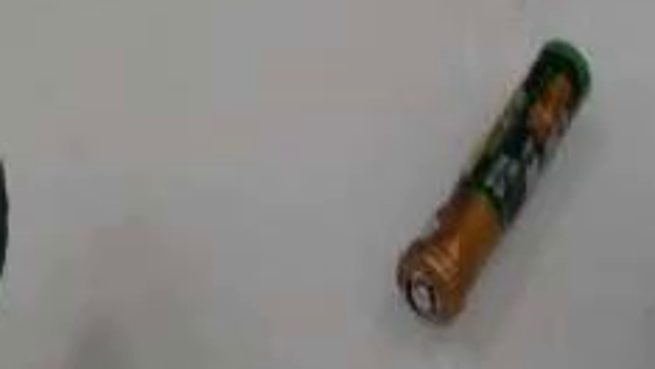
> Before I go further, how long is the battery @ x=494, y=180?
4.2 centimeters
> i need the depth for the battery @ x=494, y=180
12.8 centimeters
